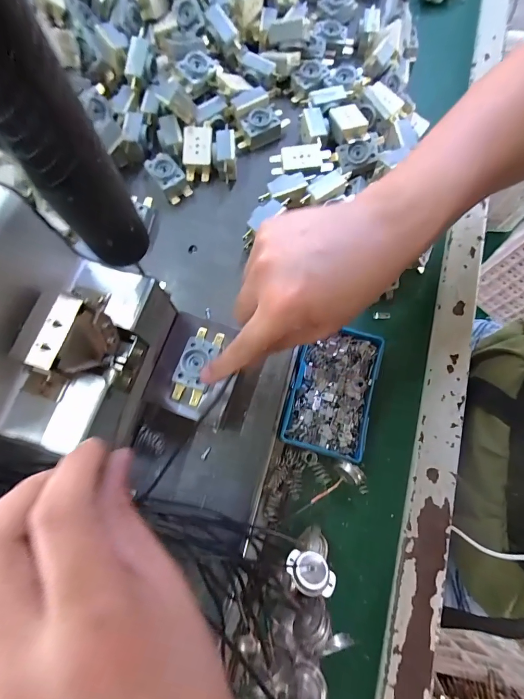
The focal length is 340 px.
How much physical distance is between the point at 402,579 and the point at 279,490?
0.121 meters

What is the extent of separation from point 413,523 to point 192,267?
0.301m

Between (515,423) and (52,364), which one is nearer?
(52,364)

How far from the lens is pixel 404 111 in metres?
0.368

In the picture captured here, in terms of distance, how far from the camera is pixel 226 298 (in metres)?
0.319

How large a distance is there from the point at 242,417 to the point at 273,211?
0.188m

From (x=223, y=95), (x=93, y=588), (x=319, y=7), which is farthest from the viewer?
(x=319, y=7)

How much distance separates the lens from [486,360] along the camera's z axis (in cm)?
36.6

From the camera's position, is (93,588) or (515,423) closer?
(93,588)

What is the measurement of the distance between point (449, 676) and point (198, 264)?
79.2 cm

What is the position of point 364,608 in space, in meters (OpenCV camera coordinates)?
(0.084, 0.212, 0.277)

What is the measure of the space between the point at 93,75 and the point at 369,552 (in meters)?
0.521

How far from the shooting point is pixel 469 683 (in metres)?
0.573

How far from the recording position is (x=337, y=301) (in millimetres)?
193

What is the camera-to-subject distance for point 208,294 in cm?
32.0

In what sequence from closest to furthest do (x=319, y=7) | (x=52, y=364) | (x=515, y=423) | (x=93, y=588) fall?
1. (x=93, y=588)
2. (x=52, y=364)
3. (x=515, y=423)
4. (x=319, y=7)

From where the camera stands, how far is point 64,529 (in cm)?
11.1

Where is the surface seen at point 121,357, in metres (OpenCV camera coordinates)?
(-0.093, 0.005, 0.225)

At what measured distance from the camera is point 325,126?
1.107 ft

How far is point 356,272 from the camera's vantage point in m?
0.192

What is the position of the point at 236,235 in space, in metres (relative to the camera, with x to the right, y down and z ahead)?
(-0.025, -0.112, 0.333)

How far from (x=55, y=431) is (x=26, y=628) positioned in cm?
12.3
